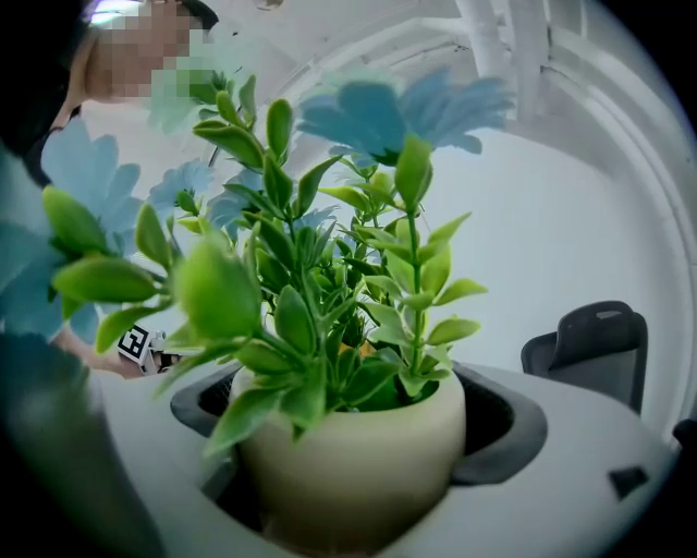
Out of the point at (497,218) and the point at (450,194), the one further from the camera is the point at (450,194).
The point at (476,256) lies at a distance from the point at (491,227) of about 13.3 centimeters.
In this photo, of the point at (455,196) and the point at (491,227), the more distant one is the point at (455,196).
